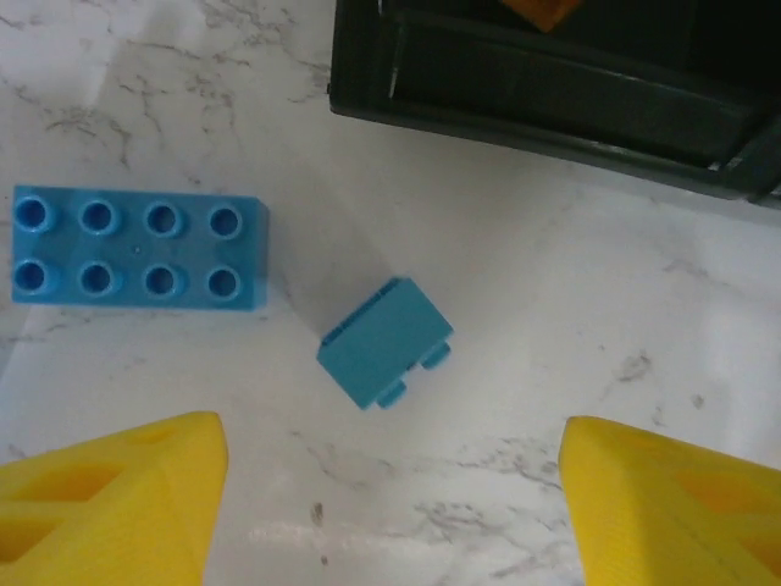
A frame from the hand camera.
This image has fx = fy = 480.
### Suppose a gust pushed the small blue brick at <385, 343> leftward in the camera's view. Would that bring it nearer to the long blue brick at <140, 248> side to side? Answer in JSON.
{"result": "yes"}

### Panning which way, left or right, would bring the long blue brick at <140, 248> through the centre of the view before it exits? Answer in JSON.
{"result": "left"}

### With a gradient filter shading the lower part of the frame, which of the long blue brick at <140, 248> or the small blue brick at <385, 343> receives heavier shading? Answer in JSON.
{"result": "the small blue brick"}

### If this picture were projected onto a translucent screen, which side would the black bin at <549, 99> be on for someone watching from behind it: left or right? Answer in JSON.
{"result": "left"}

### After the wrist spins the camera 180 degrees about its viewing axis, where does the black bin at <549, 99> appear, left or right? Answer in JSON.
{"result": "left"}

